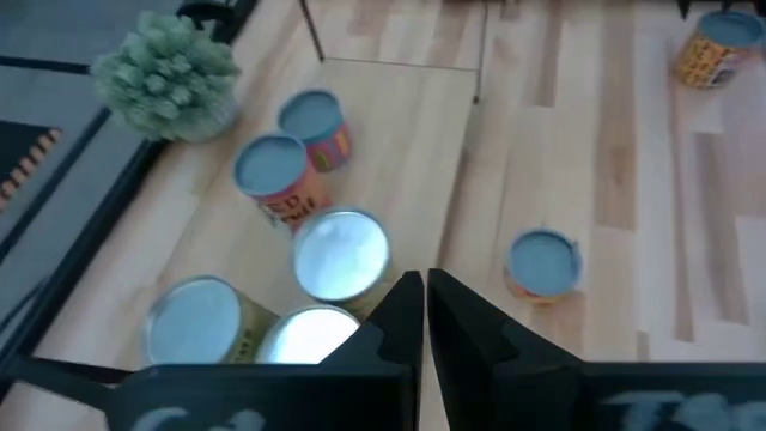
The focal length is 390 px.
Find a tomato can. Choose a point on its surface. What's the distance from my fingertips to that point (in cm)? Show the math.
Where the fingertips would meet: pixel (422, 287), depth ≈ 11.0 cm
Tomato can: pixel (278, 178), depth ≈ 32.1 cm
Ahead = object depth - fingertip depth = 32.1 - 11.0 = 21.1 cm
Right of the fingertips ≈ -10.0 cm
Down from the fingertips ≈ -5.3 cm
Total distance = √(ahead² + right² + down²) = √(21.1² + (-10.0)² + (-5.3)²) = 23.9 cm
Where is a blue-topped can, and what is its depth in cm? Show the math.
Location: (543, 259)
Edge pixels: (508, 251), (577, 281)
Span in pixels = √((577 - 508)² + (281 - 251)²) = 75 px
Physical span ≈ 6.4 cm
Distance = focal length · physical span / span in pixels = 390 · 6.4 / 75 = 33.3 cm
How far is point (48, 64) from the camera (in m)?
2.261
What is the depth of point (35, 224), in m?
1.657
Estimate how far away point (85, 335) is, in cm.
41.3
